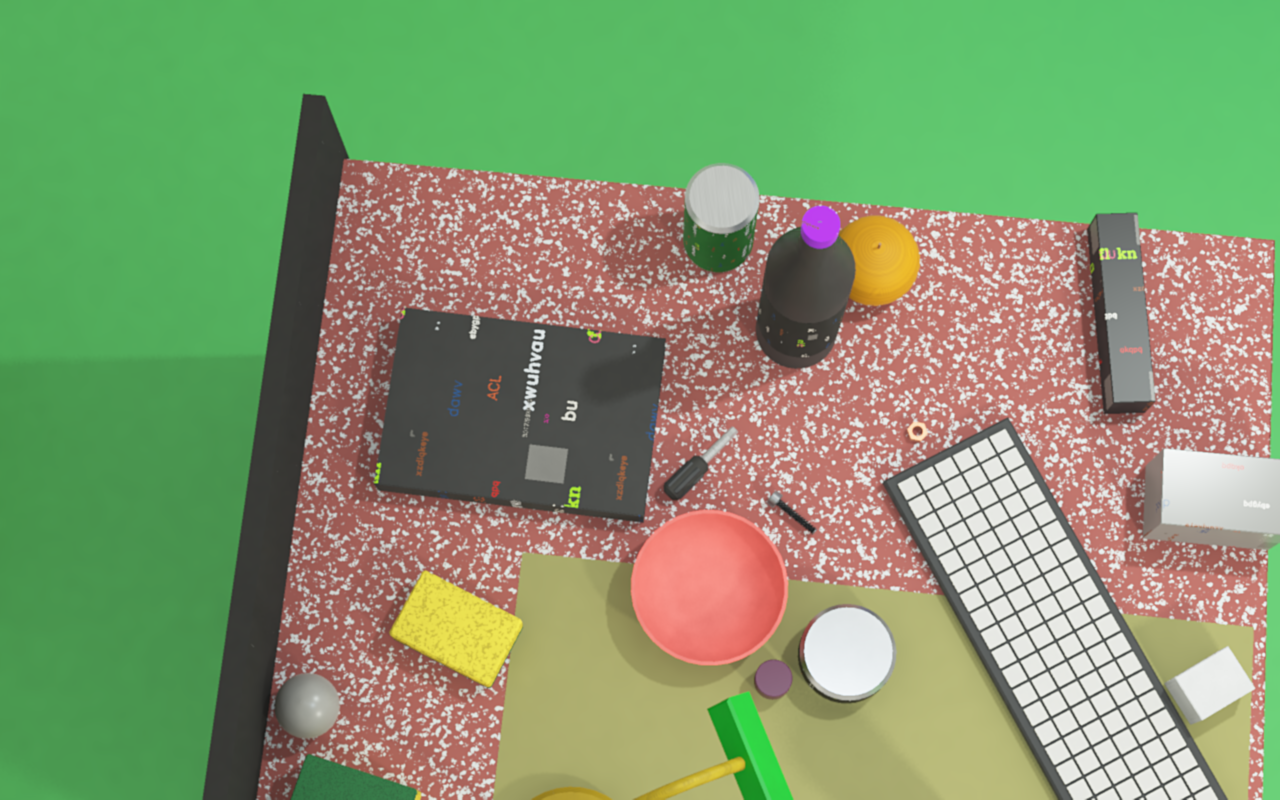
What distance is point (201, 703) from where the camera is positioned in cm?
262.9

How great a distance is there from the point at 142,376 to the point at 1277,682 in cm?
147.4

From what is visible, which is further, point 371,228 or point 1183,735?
point 371,228

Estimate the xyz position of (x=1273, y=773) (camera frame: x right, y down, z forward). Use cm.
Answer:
(77.1, 45.5, 260.0)

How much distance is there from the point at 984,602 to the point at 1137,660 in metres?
0.143

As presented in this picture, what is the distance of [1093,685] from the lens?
6.180 ft

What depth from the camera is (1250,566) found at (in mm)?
1926

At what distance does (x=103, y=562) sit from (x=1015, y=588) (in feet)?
4.149

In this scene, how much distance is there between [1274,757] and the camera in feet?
8.546

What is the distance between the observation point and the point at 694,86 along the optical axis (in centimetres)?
282.5

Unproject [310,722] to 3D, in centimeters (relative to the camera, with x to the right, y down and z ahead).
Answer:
(-28.5, 27.9, 184.7)

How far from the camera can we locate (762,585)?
75.31 inches

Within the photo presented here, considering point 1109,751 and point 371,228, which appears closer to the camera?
point 1109,751

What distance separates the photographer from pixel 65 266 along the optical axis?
2.768m

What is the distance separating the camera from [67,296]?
275.8 centimetres

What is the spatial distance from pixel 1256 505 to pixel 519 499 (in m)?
0.649

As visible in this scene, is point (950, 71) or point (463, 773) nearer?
point (463, 773)
